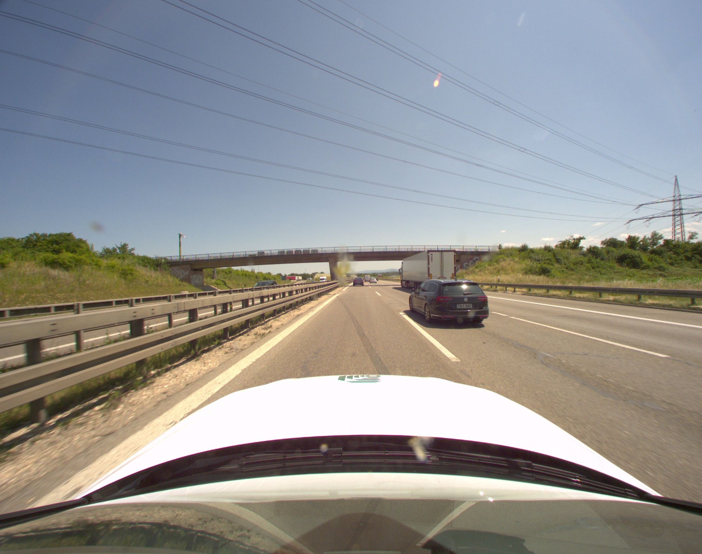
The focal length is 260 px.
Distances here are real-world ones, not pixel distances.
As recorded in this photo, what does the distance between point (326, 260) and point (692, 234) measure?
278 feet

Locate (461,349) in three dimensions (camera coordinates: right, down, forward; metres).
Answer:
(2.24, 1.56, 5.60)

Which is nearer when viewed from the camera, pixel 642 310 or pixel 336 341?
pixel 336 341

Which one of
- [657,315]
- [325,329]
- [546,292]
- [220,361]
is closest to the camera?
[220,361]

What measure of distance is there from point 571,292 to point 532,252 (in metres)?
32.8

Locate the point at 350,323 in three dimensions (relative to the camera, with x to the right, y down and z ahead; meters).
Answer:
(-0.20, 1.62, 8.99)

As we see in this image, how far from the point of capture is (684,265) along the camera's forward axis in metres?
47.0

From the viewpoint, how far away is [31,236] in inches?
2160

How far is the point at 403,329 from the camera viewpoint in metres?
7.72

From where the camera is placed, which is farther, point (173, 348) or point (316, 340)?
point (316, 340)

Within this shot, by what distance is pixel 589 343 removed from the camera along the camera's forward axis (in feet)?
19.0

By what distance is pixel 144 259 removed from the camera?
1788 inches

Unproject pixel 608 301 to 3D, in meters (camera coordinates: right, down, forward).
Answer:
(12.96, 1.30, 13.50)

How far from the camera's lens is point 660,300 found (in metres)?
11.8

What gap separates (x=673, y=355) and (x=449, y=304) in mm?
3984

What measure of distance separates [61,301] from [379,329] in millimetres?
33502

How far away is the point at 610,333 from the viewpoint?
22.2ft

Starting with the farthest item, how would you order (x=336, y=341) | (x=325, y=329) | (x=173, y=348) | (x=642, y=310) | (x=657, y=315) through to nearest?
(x=642, y=310) > (x=657, y=315) > (x=325, y=329) > (x=336, y=341) > (x=173, y=348)

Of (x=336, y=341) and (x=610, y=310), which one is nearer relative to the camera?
(x=336, y=341)

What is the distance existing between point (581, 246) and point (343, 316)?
221ft

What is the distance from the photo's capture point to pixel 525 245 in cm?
4560

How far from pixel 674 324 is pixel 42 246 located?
88.0 metres

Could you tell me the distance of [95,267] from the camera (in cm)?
3434
